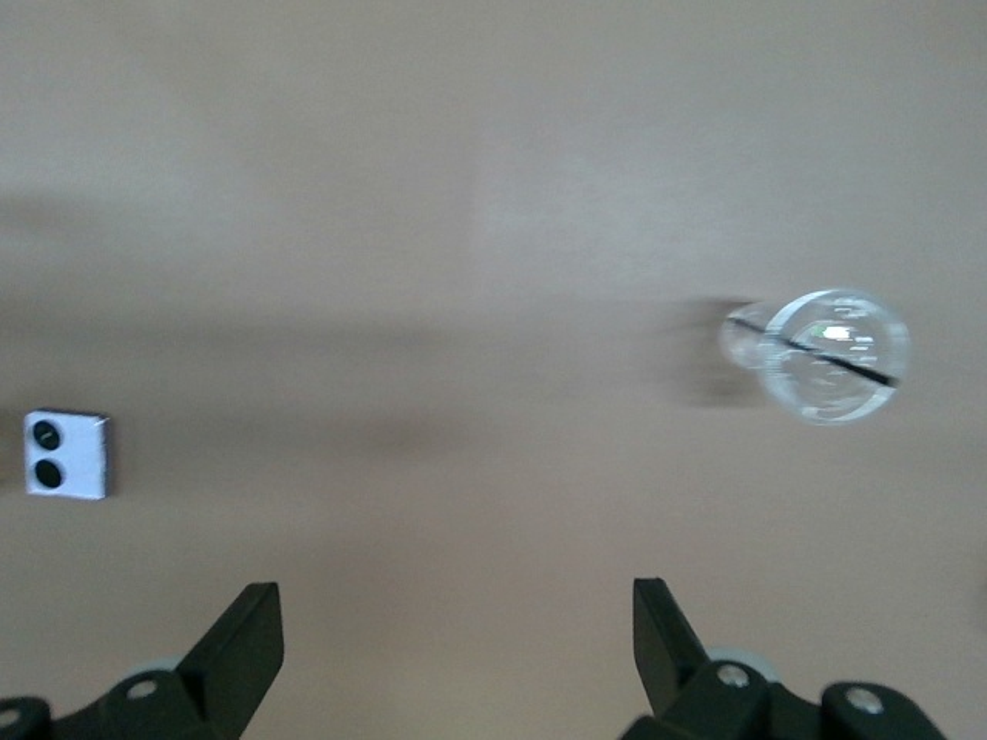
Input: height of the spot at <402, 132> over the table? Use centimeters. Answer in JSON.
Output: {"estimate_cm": 0.0}
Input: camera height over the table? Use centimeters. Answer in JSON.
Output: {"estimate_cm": 55.6}
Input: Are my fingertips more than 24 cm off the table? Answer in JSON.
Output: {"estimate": true}
